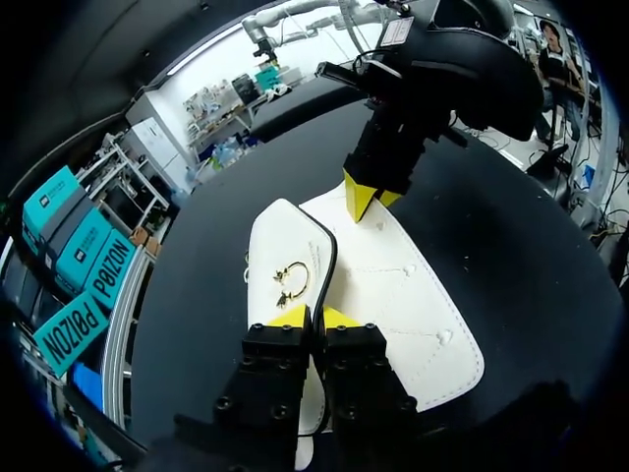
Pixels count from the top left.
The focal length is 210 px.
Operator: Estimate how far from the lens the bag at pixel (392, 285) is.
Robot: around 12.8 centimeters
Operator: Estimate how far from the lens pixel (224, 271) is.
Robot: around 26.7 centimeters
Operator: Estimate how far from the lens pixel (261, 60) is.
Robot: around 311.3 centimeters
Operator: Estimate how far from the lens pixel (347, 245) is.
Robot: around 16.4 centimeters
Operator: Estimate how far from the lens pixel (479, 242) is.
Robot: around 14.0 centimeters
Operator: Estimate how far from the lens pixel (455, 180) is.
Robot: around 19.3 centimeters
